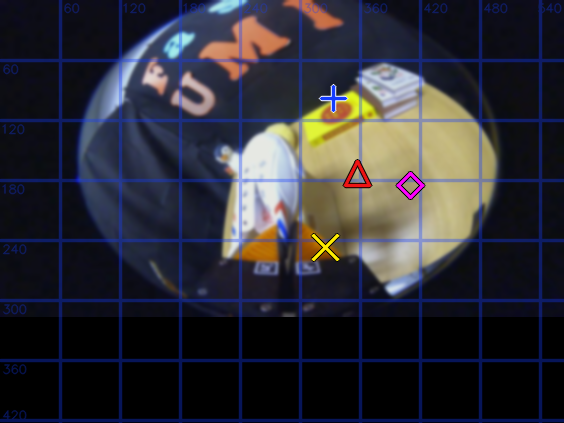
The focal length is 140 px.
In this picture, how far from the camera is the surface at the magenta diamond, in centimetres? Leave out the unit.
23.3

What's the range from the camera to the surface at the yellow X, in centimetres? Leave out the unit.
9.0

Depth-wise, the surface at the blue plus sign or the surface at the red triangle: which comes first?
surface at the red triangle

